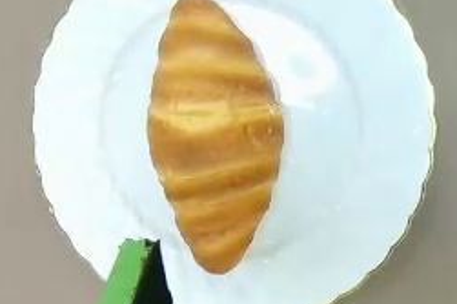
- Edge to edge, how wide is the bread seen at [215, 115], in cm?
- roughly 6.9 cm
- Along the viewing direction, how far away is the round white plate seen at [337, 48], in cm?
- roughly 35.2 cm
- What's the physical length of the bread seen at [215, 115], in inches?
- roughly 5.6 in
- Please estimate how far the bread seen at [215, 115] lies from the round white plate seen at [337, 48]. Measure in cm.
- roughly 7.8 cm
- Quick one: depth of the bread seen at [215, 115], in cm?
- roughly 31.8 cm
